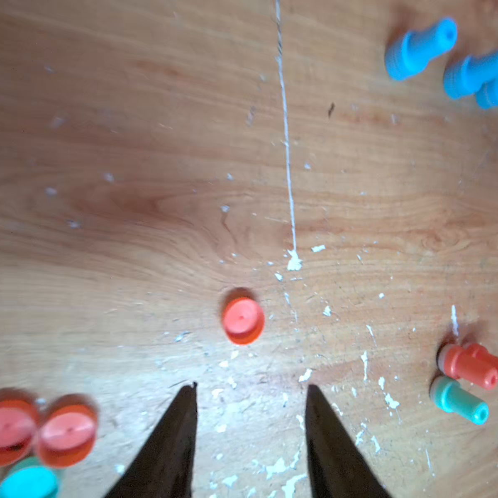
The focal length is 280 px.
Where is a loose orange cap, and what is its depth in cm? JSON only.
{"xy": [242, 321], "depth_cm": 17.5}
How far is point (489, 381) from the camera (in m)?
0.214
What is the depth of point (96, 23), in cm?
14.0
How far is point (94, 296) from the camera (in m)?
0.147
